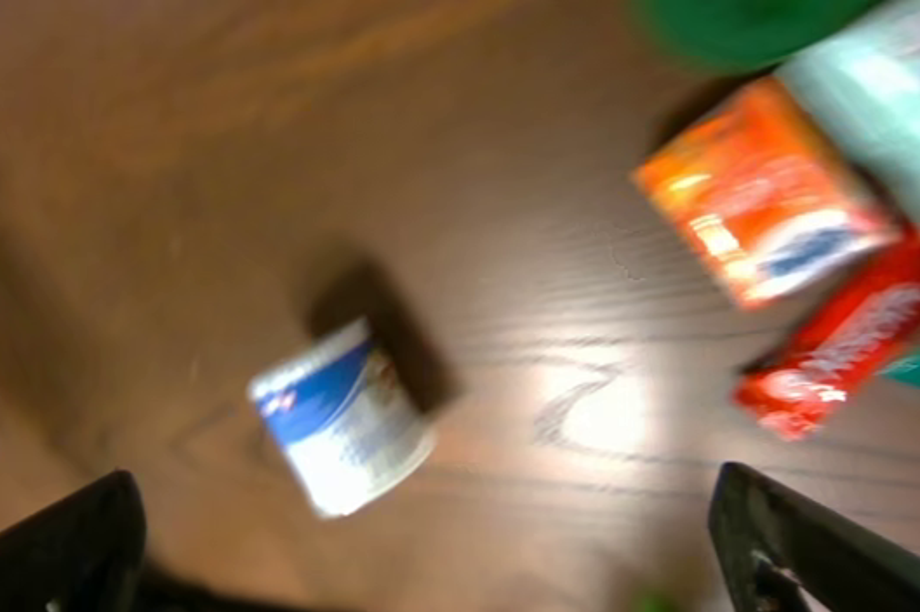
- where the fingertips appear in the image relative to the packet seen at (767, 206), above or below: below
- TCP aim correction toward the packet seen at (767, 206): 0.128 m right, then 0.021 m up
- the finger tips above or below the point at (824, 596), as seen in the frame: above
